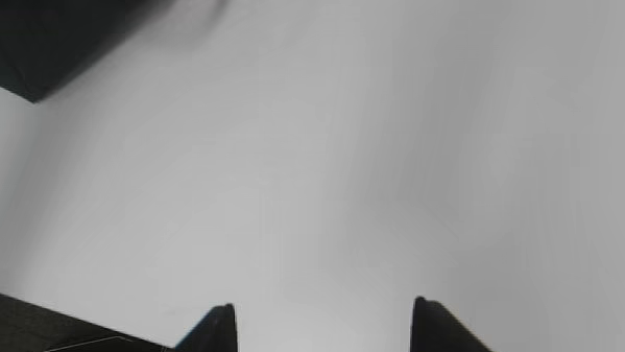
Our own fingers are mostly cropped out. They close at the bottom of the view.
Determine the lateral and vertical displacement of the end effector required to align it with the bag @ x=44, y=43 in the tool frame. 18.5 centimetres to the left and 4.4 centimetres up, roughly.
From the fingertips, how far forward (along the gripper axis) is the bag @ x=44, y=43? The bag @ x=44, y=43: 28.0 centimetres.
